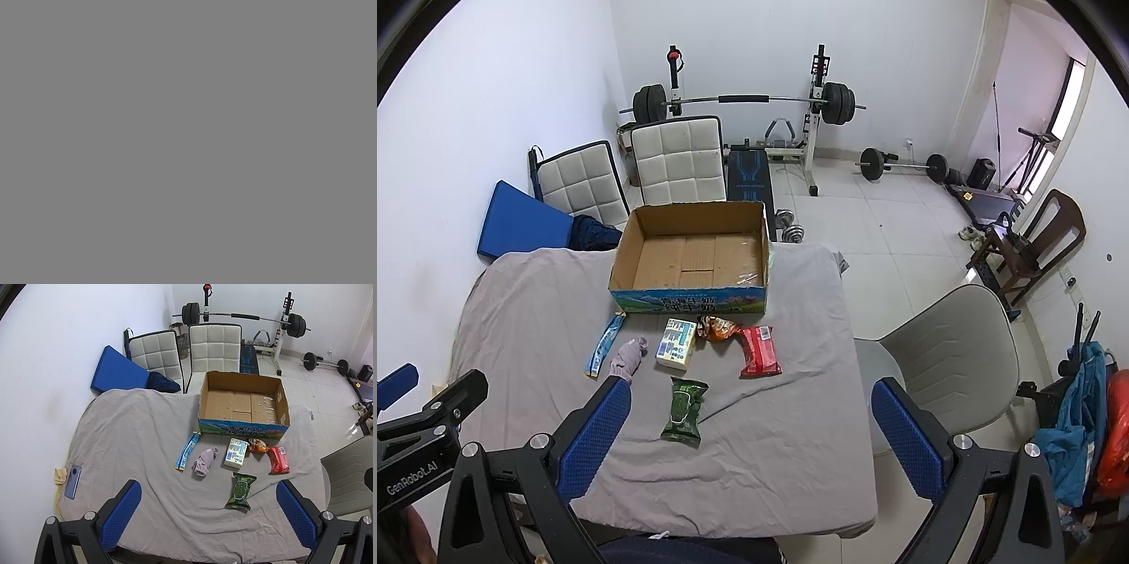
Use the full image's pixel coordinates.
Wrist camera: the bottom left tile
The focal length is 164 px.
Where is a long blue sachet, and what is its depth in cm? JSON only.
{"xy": [187, 450], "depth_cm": 57.5}
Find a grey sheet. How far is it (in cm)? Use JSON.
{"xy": [122, 432], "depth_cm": 61.8}
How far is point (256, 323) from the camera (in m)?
1.72
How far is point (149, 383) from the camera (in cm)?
108.0
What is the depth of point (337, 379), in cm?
189.7
